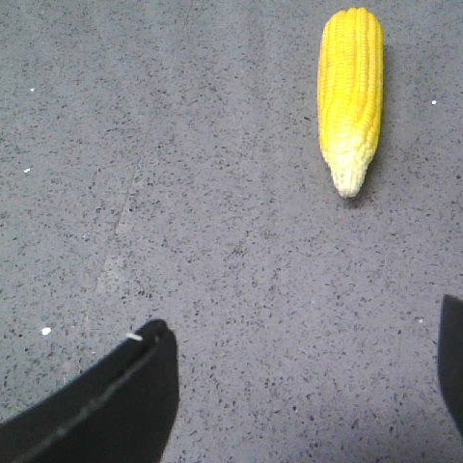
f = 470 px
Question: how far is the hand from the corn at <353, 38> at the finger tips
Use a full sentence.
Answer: From the end effector fingertips to the corn at <353, 38> it is 0.308 meters.

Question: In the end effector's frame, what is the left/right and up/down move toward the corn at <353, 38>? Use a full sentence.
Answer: To line the gripper up with the corn at <353, 38> in its own frame, it should move 0.035 meters to the right and 0.073 meters up.

